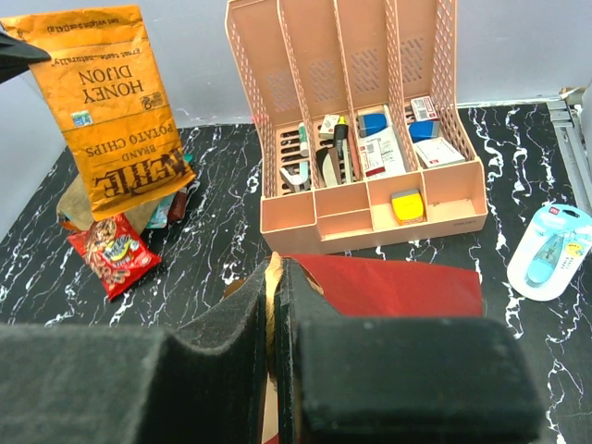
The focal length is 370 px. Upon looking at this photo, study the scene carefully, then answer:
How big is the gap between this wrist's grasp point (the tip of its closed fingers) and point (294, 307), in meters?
0.059

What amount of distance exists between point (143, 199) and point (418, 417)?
568 mm

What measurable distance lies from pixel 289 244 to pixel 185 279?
7.87 inches

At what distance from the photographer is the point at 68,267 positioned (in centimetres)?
69.8

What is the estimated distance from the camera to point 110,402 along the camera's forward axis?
0.099 feet

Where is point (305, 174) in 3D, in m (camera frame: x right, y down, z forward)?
(0.016, -0.092, 0.653)

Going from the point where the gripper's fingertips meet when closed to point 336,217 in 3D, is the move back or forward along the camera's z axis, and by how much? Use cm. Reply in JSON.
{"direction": "forward", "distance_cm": 39.6}

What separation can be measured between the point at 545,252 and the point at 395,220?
0.672ft

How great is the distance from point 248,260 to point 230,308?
523mm

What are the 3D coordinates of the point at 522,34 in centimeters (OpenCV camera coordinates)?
(37.5, -31.7, 59.8)

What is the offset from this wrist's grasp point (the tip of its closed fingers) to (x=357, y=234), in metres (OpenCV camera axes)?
(0.099, -0.003, 0.395)

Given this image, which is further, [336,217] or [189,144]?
[189,144]

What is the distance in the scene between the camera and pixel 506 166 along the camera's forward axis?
0.598 m

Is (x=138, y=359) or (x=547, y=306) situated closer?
(x=138, y=359)

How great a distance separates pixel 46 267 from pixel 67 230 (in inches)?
3.41

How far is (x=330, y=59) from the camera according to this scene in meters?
0.641

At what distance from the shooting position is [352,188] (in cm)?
54.1

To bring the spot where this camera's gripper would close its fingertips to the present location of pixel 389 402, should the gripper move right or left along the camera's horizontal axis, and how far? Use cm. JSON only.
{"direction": "right", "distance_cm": 1.6}

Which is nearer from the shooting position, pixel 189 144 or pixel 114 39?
pixel 114 39

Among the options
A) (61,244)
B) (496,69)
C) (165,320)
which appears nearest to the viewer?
(165,320)

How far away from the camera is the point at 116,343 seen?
0.033 m

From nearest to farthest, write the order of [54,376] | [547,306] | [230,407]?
1. [54,376]
2. [230,407]
3. [547,306]

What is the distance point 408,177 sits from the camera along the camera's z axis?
0.532m

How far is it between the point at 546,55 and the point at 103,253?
0.836m

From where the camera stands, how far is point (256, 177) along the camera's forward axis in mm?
718

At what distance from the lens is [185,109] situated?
0.850 meters

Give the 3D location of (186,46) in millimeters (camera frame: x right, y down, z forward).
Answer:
(-220, -356, 719)
